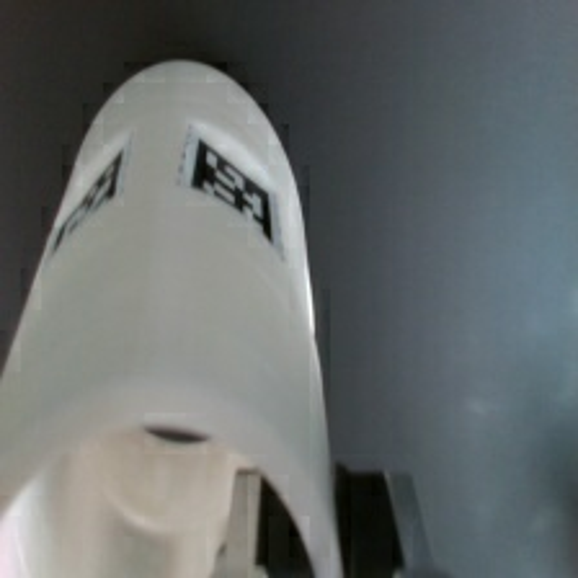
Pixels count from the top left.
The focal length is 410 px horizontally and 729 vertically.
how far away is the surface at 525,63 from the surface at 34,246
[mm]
It comes to 191 millimetres.
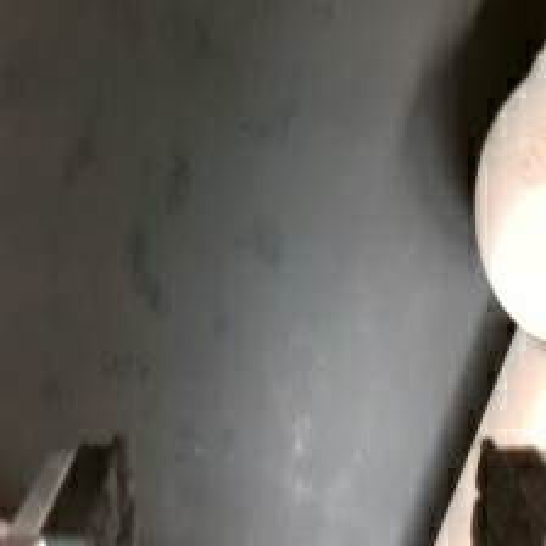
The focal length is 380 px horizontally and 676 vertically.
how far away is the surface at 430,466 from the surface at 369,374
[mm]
It comes to 48 millimetres.
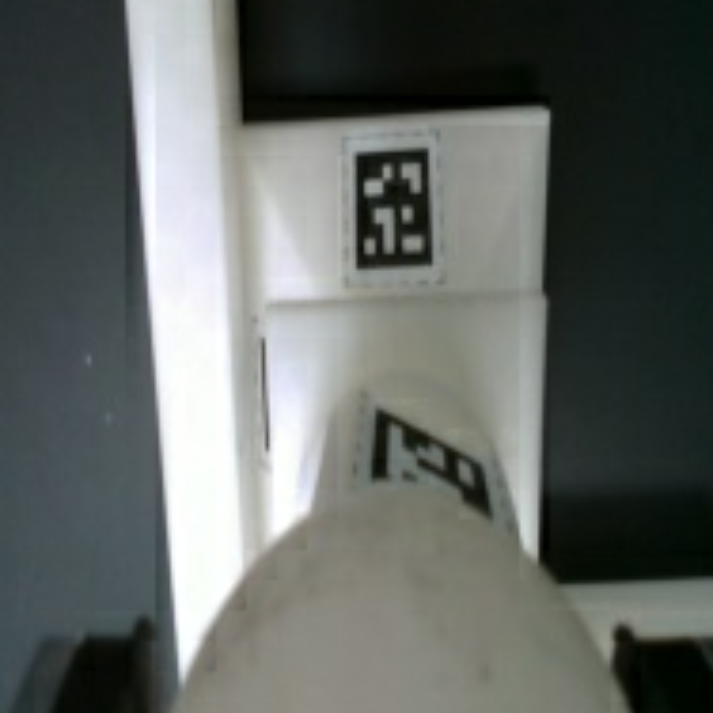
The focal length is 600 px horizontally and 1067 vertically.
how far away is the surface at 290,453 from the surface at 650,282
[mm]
It comes to 120 millimetres.
